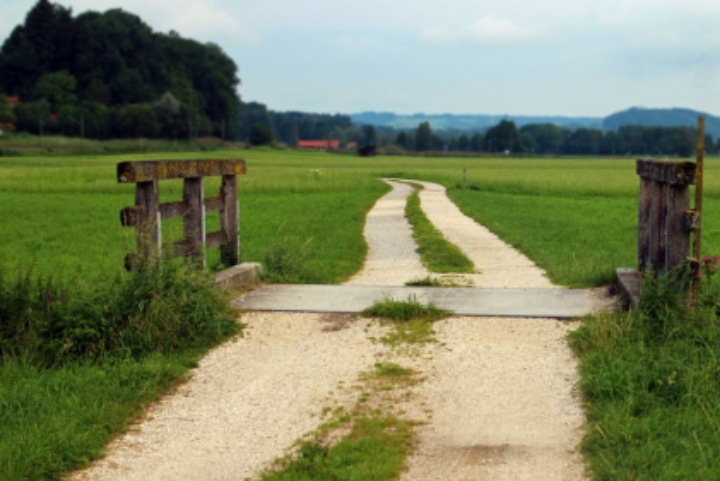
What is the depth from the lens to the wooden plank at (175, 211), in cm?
896.9
